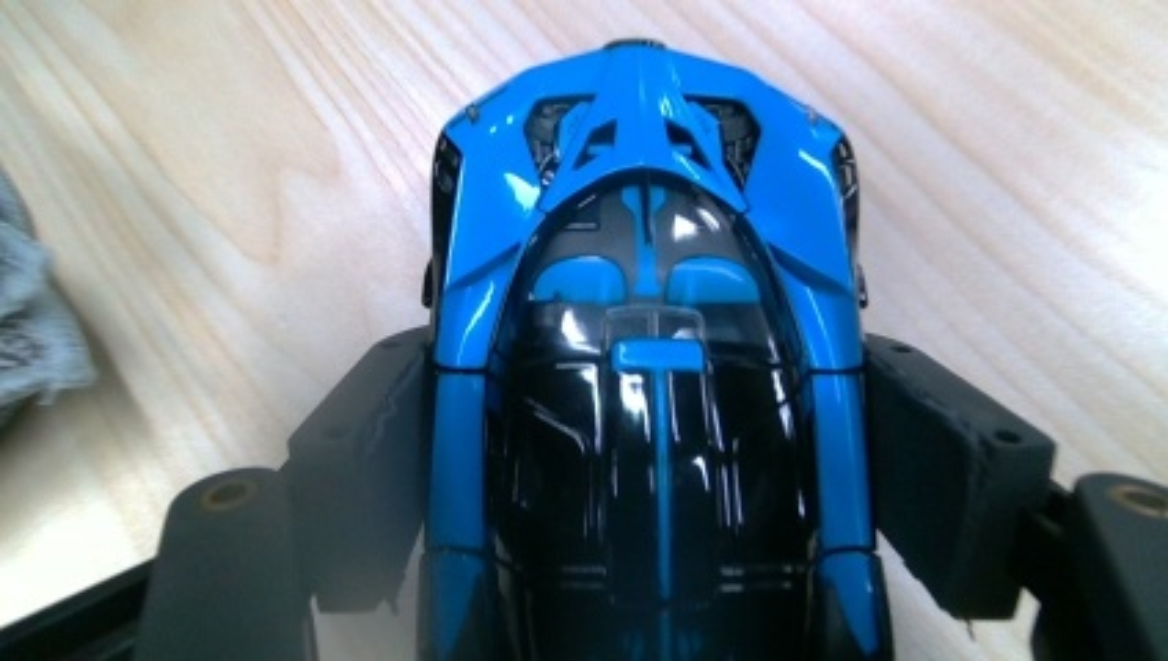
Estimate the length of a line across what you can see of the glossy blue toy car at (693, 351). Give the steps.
Real size: about 5.6 cm
Edges: (433, 351), (860, 351)
Size in pixels = 860 - 433 = 427 px
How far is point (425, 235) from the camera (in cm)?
12.7
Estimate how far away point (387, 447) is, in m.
0.069
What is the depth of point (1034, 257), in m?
0.121
